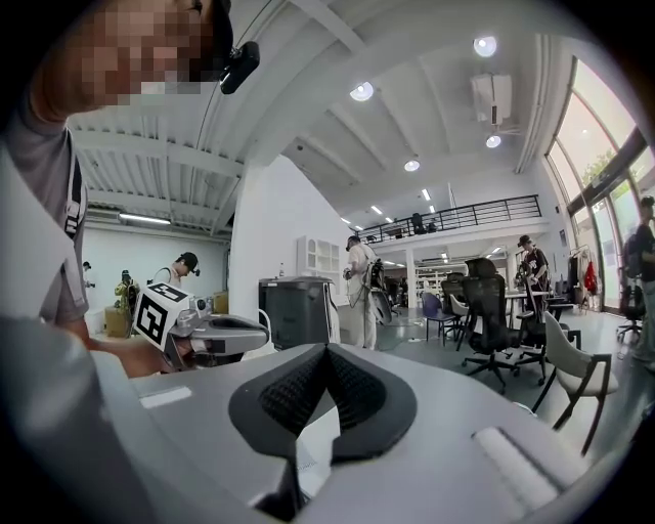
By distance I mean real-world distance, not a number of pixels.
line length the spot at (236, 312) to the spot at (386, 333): 2.7 metres
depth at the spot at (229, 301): 1.3 metres
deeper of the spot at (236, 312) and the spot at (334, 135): the spot at (334, 135)
